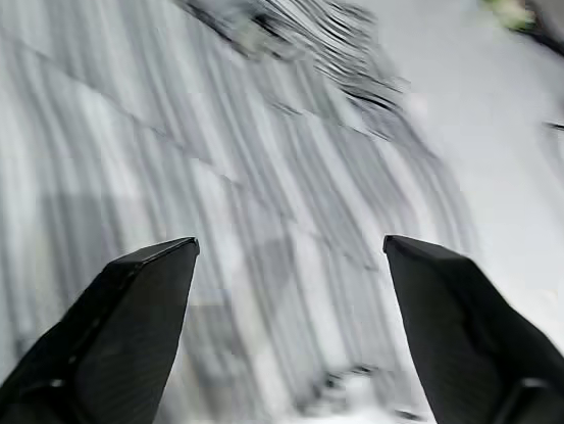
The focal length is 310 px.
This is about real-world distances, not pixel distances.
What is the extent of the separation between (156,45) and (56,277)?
14.9cm

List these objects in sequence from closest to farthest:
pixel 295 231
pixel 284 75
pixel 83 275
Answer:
pixel 83 275, pixel 295 231, pixel 284 75

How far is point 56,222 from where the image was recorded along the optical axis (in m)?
0.132

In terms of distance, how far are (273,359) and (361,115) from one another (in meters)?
0.210

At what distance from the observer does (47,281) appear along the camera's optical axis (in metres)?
0.122

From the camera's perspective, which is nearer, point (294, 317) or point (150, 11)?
point (294, 317)

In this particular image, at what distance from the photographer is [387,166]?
254 mm

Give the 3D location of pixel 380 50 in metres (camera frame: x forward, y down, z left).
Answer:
(0.339, -0.174, -0.107)

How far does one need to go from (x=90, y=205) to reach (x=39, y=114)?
0.164ft

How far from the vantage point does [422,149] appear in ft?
0.966

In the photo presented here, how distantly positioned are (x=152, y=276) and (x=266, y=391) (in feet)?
0.302

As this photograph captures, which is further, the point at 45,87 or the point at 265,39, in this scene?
the point at 265,39

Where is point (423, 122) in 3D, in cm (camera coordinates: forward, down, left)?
(31.7, -9.2, -14.6)

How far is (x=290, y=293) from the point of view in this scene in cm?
16.2

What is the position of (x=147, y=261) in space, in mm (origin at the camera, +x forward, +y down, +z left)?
(73, 12, 31)

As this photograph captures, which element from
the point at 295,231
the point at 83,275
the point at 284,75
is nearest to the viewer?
the point at 83,275

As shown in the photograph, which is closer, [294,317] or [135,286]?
[135,286]

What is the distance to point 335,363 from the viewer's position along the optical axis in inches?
6.16

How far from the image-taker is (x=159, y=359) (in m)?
0.076

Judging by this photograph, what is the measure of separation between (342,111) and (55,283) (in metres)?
0.223

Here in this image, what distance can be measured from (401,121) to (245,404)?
0.273 metres

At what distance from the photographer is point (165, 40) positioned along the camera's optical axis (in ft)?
0.674

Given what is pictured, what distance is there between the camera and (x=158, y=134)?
170 millimetres
